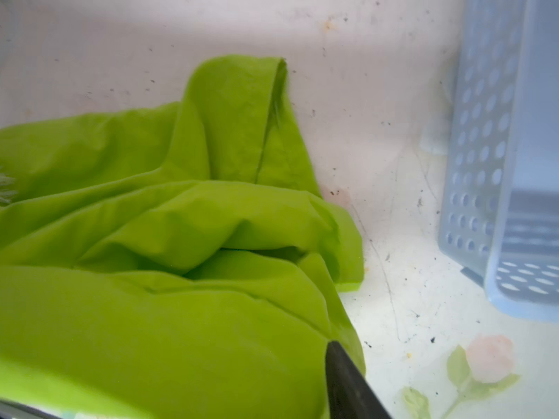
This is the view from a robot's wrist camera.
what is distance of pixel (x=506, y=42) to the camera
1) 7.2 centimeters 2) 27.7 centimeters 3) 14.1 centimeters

3

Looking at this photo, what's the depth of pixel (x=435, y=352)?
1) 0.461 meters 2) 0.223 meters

2

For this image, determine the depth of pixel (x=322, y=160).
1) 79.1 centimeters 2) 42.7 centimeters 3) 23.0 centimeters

3

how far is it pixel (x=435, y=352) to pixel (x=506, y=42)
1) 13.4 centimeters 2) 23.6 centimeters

2

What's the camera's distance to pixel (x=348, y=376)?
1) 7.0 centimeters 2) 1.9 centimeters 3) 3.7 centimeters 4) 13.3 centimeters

1

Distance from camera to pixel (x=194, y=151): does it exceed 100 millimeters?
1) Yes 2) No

1

